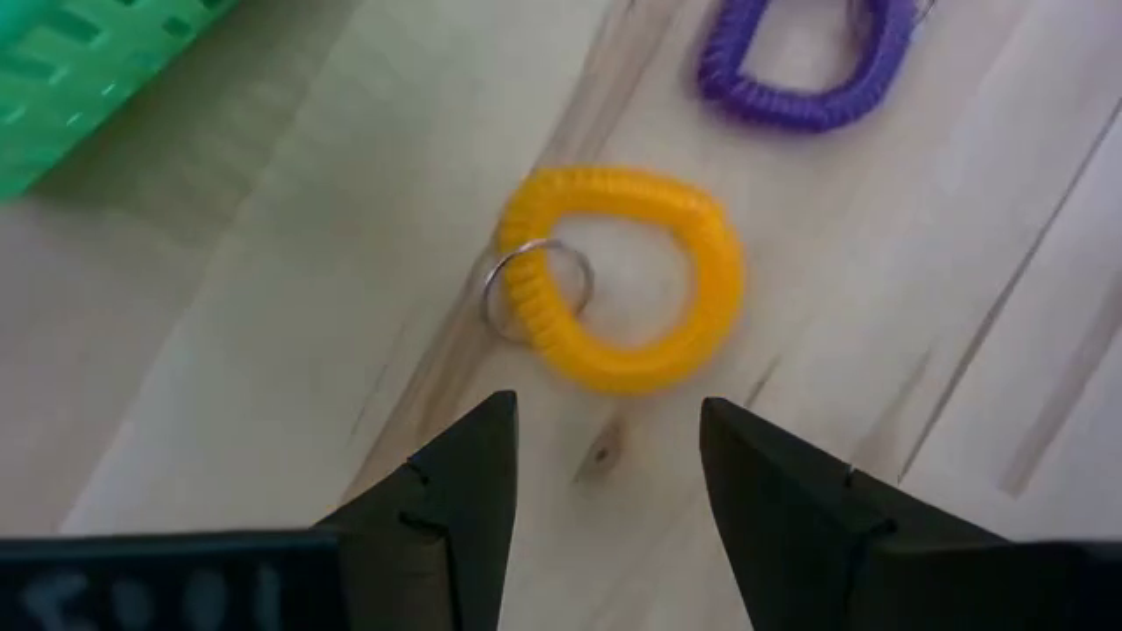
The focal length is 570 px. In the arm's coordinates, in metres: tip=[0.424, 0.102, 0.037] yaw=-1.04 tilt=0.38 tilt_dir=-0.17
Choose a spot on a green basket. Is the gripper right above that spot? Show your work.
Green basket: at (88, 79)
Spot straight below the gripper: (586, 398)
Error right in the image ≈ -0.081 m
Error up in the image ≈ 0.056 m
Image right, in the arm's axes = (cos(yaw), sin(yaw)) = (cos(-1.04), sin(-1.04)) = (0.506, -0.862)
Image up, in the arm's axes = (-sin(yaw), cos(yaw)) = (0.862, 0.506)
Move = error right × image right + error up × image up = -0.081 × (0.506, -0.862) + 0.056 × (0.862, 0.506) = (0.007, 0.098) m
Goal = tip + move = (0.424, 0.102) + (0.007, 0.098) = (0.431, 0.200) m
Distance to move = √(0.007² + 0.098²) = 0.098 m
Lined up (within 0.02 m)? 0.098 ≥ 0.02, so no
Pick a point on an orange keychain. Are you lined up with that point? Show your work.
Orange keychain: at (617, 276)
Spot straight below the gripper: (586, 398)
Error right in the image ≈ 0.006 m
Error up in the image ≈ 0.029 m
Image right, in the arm's axes = (cos(yaw), sin(yaw)) = (cos(-1.04), sin(-1.04)) = (0.506, -0.862)
Image up, in the arm's axes = (-sin(yaw), cos(yaw)) = (0.862, 0.506)
Move = error right × image right + error up × image up = 0.006 × (0.506, -0.862) + 0.029 × (0.862, 0.506) = (0.028, 0.010) m
Goal = tip + move = (0.424, 0.102) + (0.028, 0.010) = (0.452, 0.112) m
Distance to move = √(0.028² + 0.010²) = 0.030 m
Lined up (within 0.02 m)? 0.030 ≥ 0.02, so no
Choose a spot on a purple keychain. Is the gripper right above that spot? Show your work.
Purple keychain: at (807, 72)
Spot straight below the gripper: (586, 398)
Error right in the image ≈ 0.051 m
Error up in the image ≈ 0.075 m
Image right, in the arm's axes = (cos(yaw), sin(yaw)) = (cos(-1.04), sin(-1.04)) = (0.506, -0.862)
Image up, in the arm's axes = (-sin(yaw), cos(yaw)) = (0.862, 0.506)
Move = error right × image right + error up × image up = 0.051 × (0.506, -0.862) + 0.075 × (0.862, 0.506) = (0.090, -0.006) m
Goal = tip + move = (0.424, 0.102) + (0.090, -0.006) = (0.514, 0.096) m
Distance to move = √(0.090² + (-0.006)²) = 0.090 m
Lined up (within 0.02 m)? 0.090 ≥ 0.02, so no
